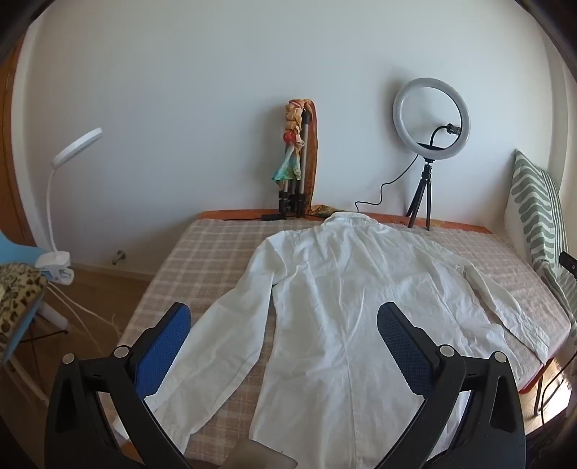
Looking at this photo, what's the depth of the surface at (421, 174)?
Approximately 61.1 centimetres
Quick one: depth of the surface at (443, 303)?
Approximately 32.0 centimetres
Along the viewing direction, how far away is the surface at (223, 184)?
Approximately 65.4 centimetres
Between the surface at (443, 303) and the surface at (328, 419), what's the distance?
Approximately 29.2 centimetres
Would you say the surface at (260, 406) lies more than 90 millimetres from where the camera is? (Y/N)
Y
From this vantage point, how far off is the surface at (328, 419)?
Approximately 18.9 centimetres
